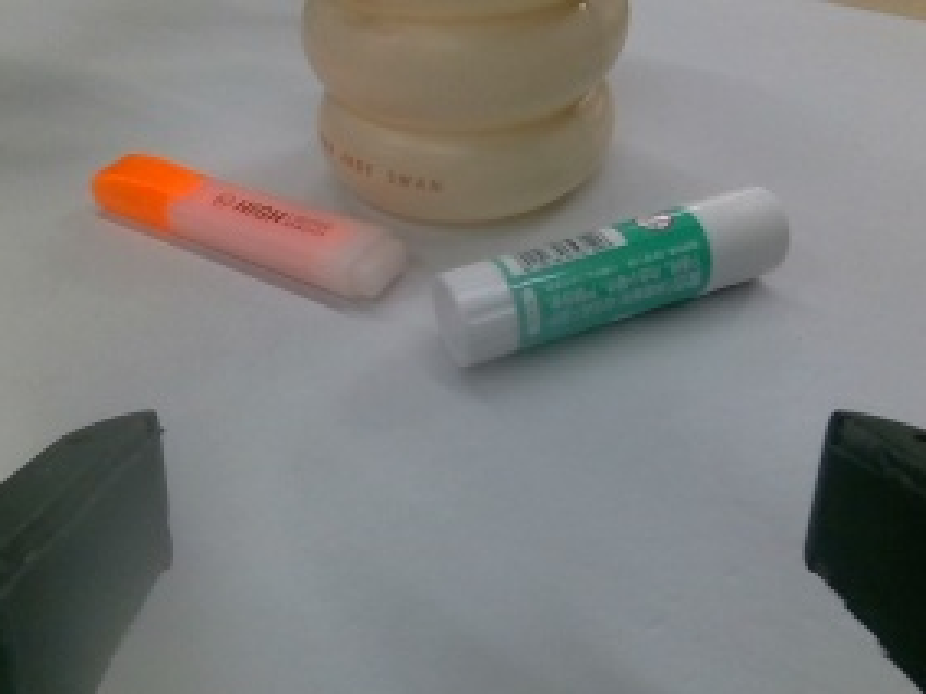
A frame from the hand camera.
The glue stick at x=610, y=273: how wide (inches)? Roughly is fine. That'd be about 1 in.
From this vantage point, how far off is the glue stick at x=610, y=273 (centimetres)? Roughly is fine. The camera is 18 cm from the glue stick at x=610, y=273.
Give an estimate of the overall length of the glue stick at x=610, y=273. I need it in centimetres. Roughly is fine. 10 cm, roughly.
